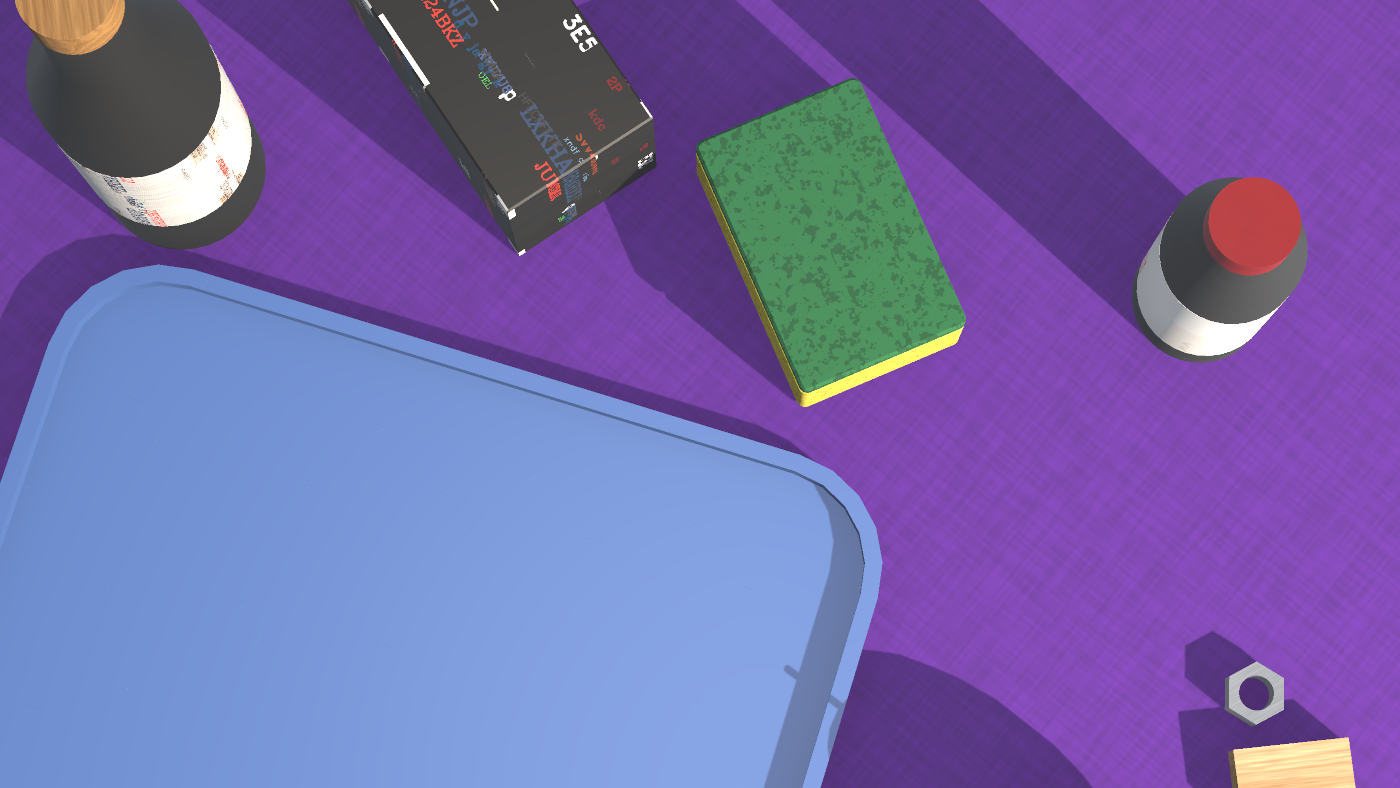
As the crow flies, the sponge at (829, 242) to the bottle at (145, 116) is 25.1 cm.
In this image, the depth of the sponge at (829, 242) is roughly 118.4 cm.
The depth of the nut at (1272, 686) is 118.7 cm.
The distance between the lens and the bottle at (145, 116) is 107.0 cm.
The estimated depth of point (353, 377) from the camera is 121.2 cm.
The distance between the lens and point (875, 400) is 121.4 cm.
